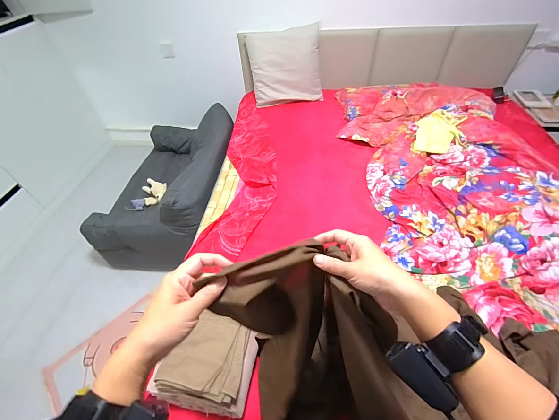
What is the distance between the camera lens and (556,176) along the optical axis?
1.06 m

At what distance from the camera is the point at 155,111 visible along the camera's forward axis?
243.4 centimetres

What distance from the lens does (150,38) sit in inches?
83.24

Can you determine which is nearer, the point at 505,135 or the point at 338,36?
the point at 505,135

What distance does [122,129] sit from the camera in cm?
232.3

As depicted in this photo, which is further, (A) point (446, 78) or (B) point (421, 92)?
(A) point (446, 78)

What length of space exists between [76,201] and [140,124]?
2.811 feet

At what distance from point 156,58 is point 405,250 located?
239.2 centimetres

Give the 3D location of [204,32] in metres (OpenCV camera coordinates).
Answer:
(-0.633, -1.495, 2.245)

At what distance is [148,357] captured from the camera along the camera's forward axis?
0.26 meters

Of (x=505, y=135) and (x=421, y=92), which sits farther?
(x=421, y=92)

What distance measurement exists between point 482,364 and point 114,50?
2.64m

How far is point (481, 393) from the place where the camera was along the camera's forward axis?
0.820ft

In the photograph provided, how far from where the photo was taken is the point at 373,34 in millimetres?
1650

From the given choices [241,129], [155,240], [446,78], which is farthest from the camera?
[446,78]

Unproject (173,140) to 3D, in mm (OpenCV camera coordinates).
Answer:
(-808, -525, 2015)

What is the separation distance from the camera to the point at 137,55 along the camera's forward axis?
7.022 feet

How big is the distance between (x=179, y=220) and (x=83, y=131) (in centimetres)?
144.5

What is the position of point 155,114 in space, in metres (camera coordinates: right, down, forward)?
(-1.144, -0.879, 2.442)

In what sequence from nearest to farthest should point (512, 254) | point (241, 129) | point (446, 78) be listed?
point (512, 254) < point (241, 129) < point (446, 78)

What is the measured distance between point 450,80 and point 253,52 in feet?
4.35

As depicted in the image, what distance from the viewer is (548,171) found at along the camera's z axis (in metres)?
1.07

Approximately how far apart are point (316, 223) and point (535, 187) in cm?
83.1
